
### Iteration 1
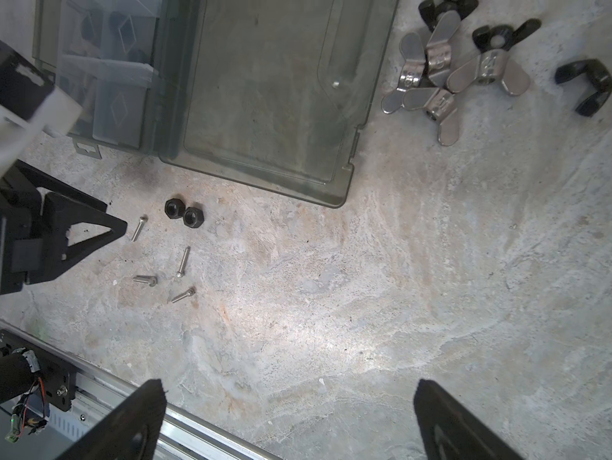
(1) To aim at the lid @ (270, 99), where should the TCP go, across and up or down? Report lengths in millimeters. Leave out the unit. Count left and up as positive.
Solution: +16, +92
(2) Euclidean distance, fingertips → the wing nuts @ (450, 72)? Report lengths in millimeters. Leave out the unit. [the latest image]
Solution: 246

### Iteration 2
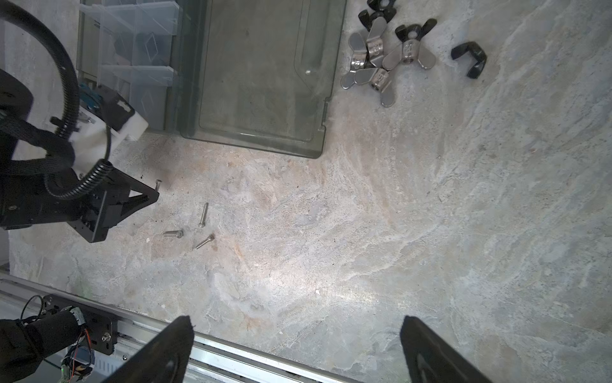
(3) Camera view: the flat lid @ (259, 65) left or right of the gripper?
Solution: left
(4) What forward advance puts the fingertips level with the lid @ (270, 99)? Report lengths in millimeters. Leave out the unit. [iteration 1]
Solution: 240
